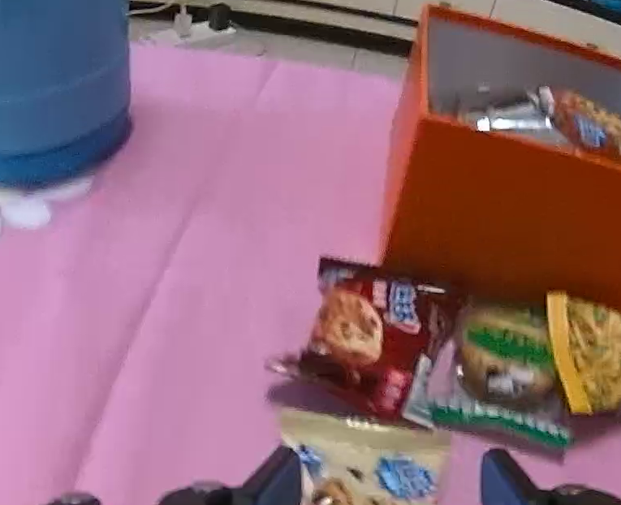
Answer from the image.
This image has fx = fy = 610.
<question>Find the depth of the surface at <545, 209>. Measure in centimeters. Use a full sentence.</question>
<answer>The distance from the camera to the surface at <545, 209> is 25.7 cm.</answer>
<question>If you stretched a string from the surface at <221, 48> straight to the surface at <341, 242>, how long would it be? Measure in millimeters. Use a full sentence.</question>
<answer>Between the surface at <221, 48> and the surface at <341, 242>, the distance is 1267 mm.</answer>
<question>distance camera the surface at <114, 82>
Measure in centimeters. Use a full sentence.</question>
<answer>The range from the camera to the surface at <114, 82> is 34.9 cm.</answer>
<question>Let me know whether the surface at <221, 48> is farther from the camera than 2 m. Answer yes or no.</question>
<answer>No</answer>
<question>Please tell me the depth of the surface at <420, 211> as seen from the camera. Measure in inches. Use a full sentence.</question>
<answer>Looking through the camera, the surface at <420, 211> is about 10.7 in away.</answer>
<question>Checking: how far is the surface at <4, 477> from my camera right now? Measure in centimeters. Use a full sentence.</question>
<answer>The estimated depth of the surface at <4, 477> from the camera is 21.1 cm.</answer>
